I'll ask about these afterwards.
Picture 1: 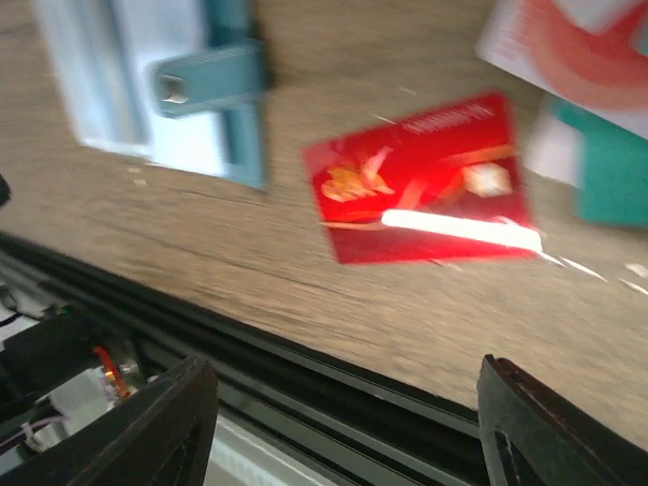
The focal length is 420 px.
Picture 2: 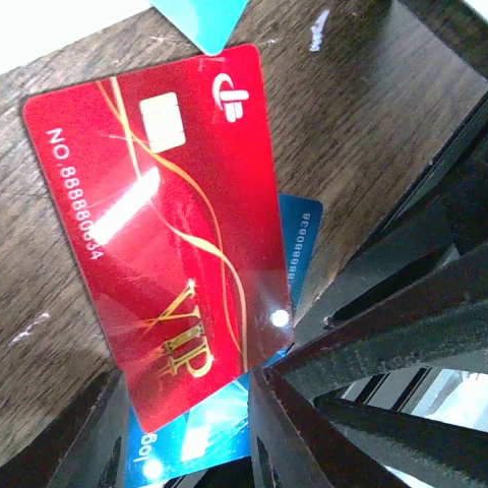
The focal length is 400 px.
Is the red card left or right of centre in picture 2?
left
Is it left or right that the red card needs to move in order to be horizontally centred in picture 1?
left
